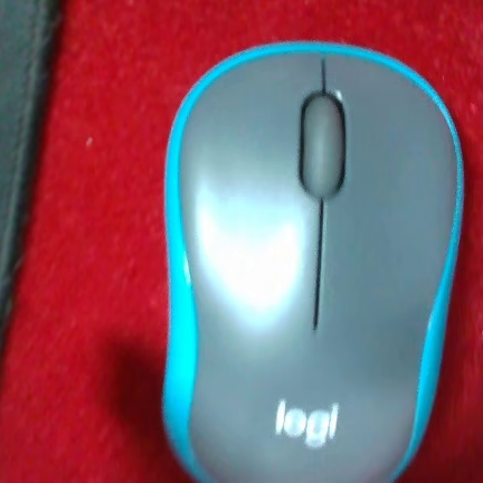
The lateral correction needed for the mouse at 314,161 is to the right.
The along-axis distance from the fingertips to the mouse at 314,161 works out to 14 mm.
